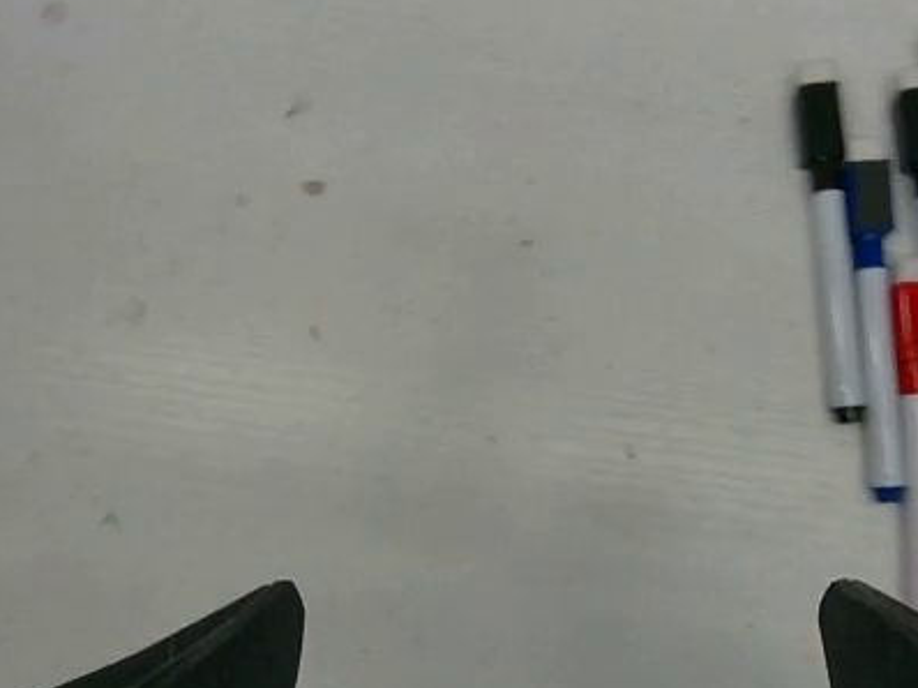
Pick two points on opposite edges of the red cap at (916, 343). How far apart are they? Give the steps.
Real size ≈ 4.0 cm
Edge pixels: (916, 262), (916, 391)
Apparent size = 391 - 262 = 129 px
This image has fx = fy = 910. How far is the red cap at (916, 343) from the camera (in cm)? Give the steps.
Depth = focal length * real size / apparent size = 910 * 4.0 / 129 = 28.2 cm
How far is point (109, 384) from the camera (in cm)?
29.3
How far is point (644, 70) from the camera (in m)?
0.29
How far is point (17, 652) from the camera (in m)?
0.29
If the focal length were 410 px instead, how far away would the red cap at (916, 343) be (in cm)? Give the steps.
Depth = focal length * real size / apparent size = 410 * 4.0 / 129 = 12.7 cm
